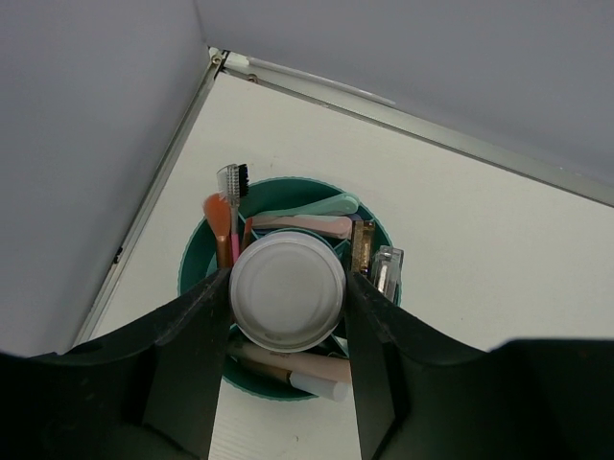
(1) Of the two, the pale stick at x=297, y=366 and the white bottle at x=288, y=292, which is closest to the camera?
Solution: the white bottle
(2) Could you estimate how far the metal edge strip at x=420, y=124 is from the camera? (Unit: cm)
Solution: roughly 41 cm
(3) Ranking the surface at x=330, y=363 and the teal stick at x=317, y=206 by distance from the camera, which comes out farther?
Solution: the teal stick at x=317, y=206
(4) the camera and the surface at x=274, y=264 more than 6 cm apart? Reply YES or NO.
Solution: YES
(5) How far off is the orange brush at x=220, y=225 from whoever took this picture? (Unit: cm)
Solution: roughly 26 cm
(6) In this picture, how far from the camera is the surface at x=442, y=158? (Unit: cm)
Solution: roughly 38 cm
